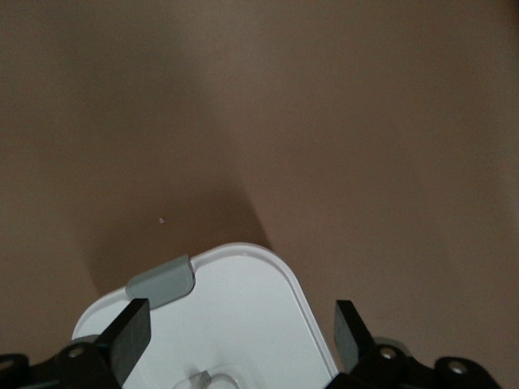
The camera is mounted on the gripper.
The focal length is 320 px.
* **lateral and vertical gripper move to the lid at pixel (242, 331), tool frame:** left by 0.9 centimeters, then down by 7.5 centimeters
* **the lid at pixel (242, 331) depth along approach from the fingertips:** 12.5 centimeters
